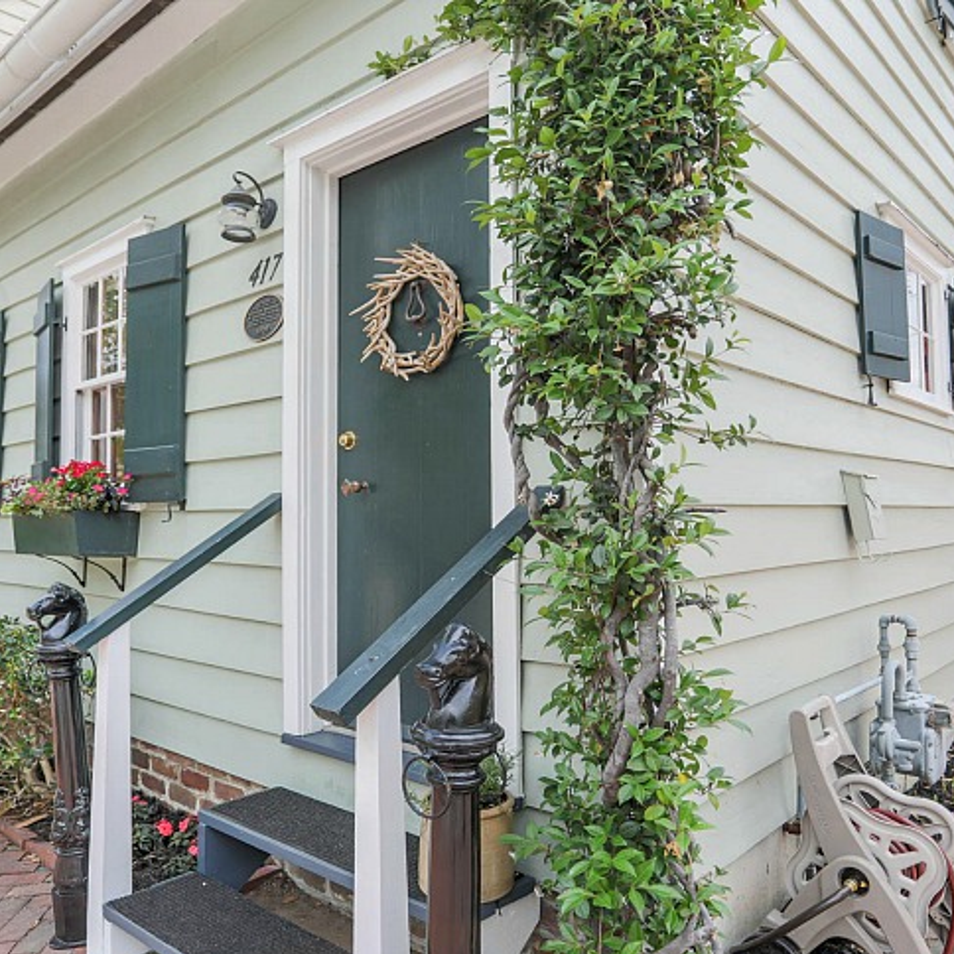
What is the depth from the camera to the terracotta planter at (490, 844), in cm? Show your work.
Edge pixels: (484, 807), (484, 904)
True size across the view: about 24.0 cm
Size in pixels = 904 - 807 = 97 px
Focal length: about 820 px
Distance from the camera = focal length * true size / size in pixels = 820 * 24.0 / 97 = 202.9 cm
